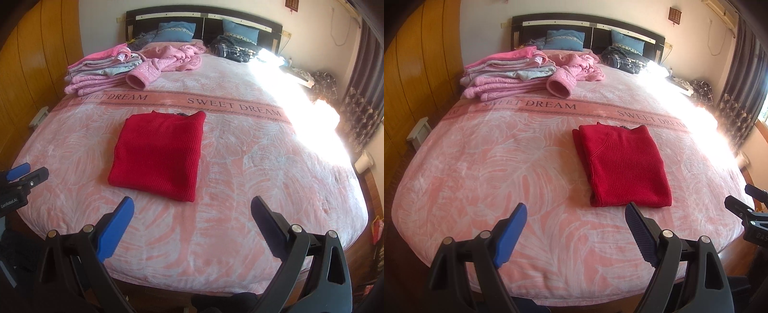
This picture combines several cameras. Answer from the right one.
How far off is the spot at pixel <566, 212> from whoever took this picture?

0.295m.

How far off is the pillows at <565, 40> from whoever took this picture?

1.144m.

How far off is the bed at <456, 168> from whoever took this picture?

0.317m.

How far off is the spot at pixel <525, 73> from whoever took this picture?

0.532m.

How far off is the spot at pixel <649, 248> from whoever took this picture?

0.070m.

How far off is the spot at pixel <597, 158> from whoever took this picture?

0.341m.

